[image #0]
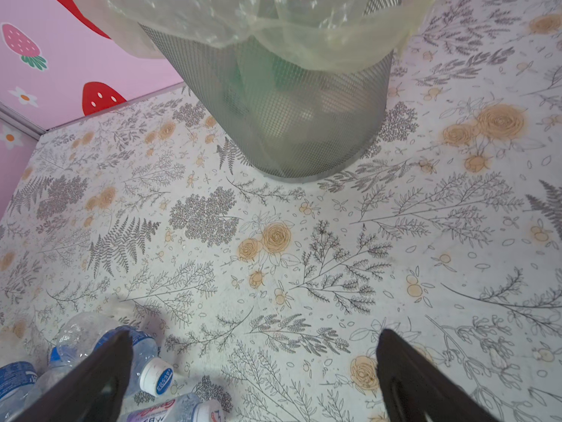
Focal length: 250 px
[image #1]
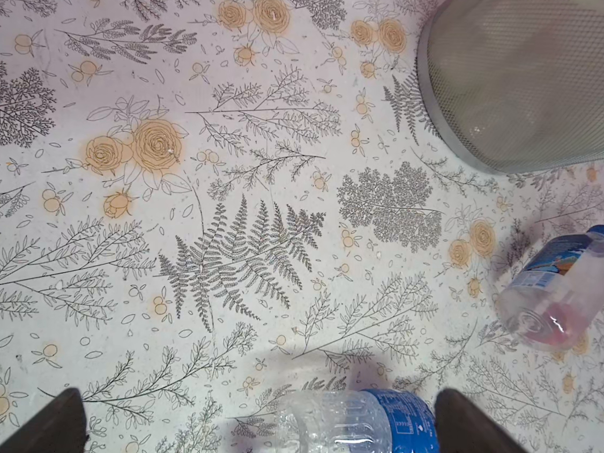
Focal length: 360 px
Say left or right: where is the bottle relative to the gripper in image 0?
left
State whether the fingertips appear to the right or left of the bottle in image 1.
left
